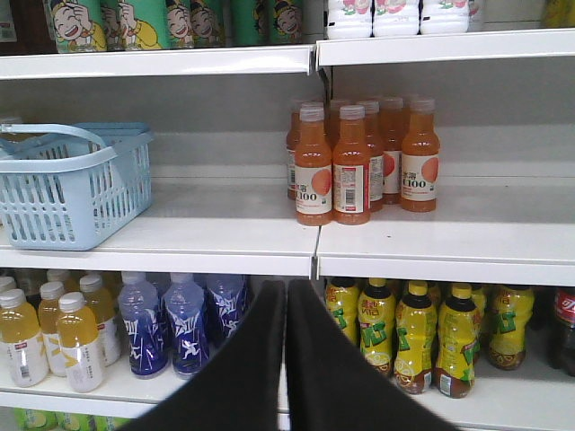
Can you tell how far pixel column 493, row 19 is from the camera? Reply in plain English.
About 0.814m from the camera.
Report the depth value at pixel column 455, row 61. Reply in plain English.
About 0.862m.
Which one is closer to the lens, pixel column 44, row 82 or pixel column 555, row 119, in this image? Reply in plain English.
It looks like pixel column 555, row 119 is nearer.
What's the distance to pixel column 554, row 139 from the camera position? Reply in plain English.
It's roughly 0.866m from the lens.
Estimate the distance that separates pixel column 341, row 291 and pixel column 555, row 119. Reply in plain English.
Estimated: 0.527m.
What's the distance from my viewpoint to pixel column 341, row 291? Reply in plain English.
About 0.806m from the camera.
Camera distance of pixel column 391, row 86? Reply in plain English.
It's about 0.900m away.
